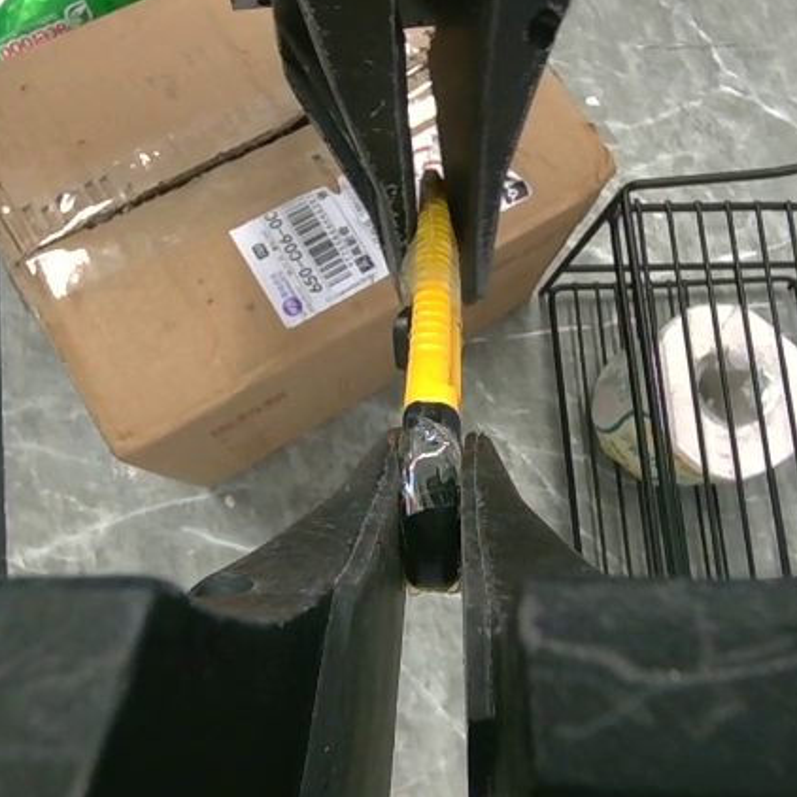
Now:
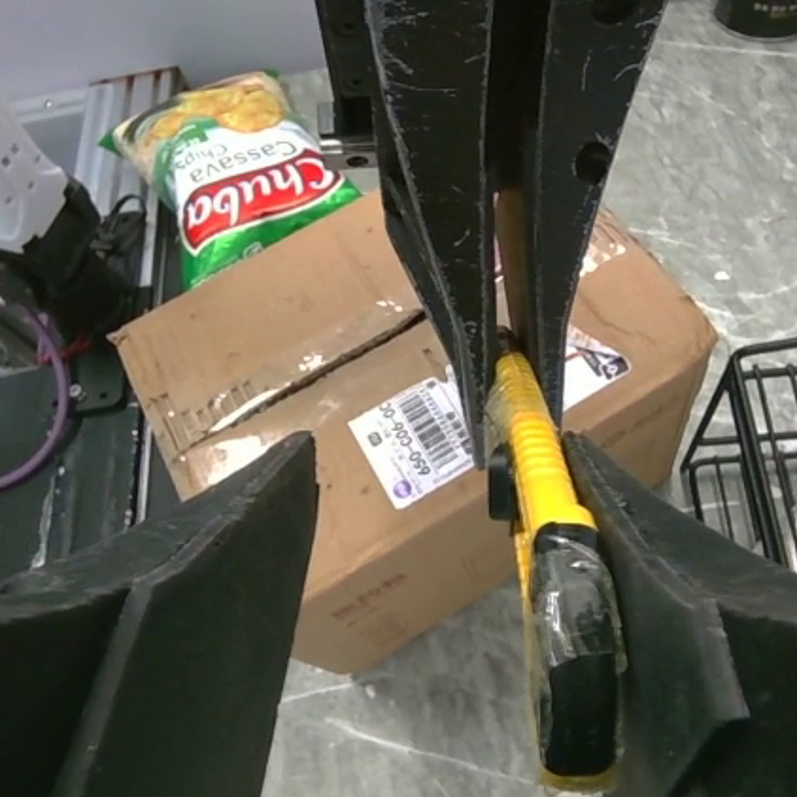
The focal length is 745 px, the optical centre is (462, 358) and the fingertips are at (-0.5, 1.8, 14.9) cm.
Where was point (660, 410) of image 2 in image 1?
[549, 238]
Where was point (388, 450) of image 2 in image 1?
[275, 264]
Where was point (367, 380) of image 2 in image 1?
[249, 185]
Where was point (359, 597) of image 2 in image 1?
[240, 416]
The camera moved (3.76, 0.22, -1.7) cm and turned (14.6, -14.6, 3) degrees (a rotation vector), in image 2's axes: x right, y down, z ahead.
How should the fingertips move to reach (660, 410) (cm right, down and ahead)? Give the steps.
Same point in image 1: (549, 238)
Lens distortion: small
Without the rotation = (549, 238) rotated by (-14.6, 14.6, -3) degrees = (749, 419)
Disparity in x = 749 - 660 = 89 px
Pixels from centre = 749 - 462 = 287 px
Depth = (focal length × move right - pixels from centre × move ahead) / disparity = (745 × 3.76 - 287 × (-1.7)) / 89 = (2801.2 - (-487.9)) / 89 = 3289.1 / 89 = 37.0 cm
Right of the camera = (x - centre x) × depth / focal length = (660 - 462) × 37.0 / 745 = 9.8 cm
Down from the camera = (y - centre y) × depth / focal length = (410 - 358) × 37.0 / 745 = 2.6 cm
From the fingertips = (right, down, depth) - fingertips = (9.8, 2.6, 37.0) - (-0.5, 1.8, 14.9) = (10.3, 0.8, 22.1) cm
Between the fingers? no
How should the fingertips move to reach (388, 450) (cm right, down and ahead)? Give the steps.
Same point in image 1: (275, 264)
Lens distortion: small
Without the rotation = (275, 264) rotated by (-14.6, 14.6, -3) degrees = (470, 461)
Disparity in x = 470 - 388 = 82 px
Pixels from centre = 470 - 462 = 8 px
Depth = (focal length × move right - pixels from centre × move ahead) / disparity = (745 × 3.76 - 8 × (-1.7)) / 82 = (2801.2 - (-13.6)) / 82 = 2814.8 / 82 = 34.3 cm
Right of the camera = (x - centre x) × depth / focal length = (388 - 462) × 34.3 / 745 = -3.4 cm
Down from the camera = (y - centre y) × depth / focal length = (450 - 358) × 34.3 / 745 = 4.2 cm
From the fingertips = (right, down, depth) - fingertips = (-3.4, 4.2, 34.3) - (-0.5, 1.8, 14.9) = (-2.9, 2.4, 19.4) cm
Between the fingers? no
